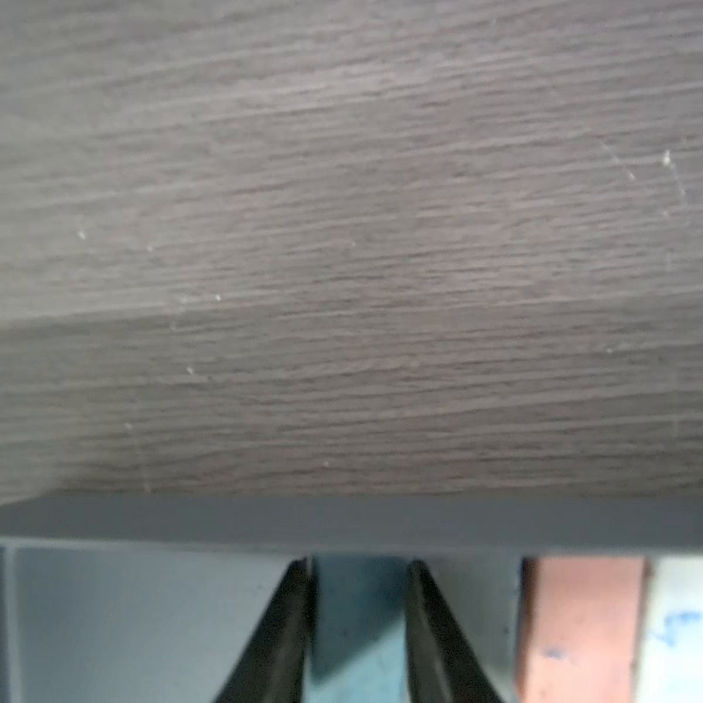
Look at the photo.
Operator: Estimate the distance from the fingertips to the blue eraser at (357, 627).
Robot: About 13 millimeters.
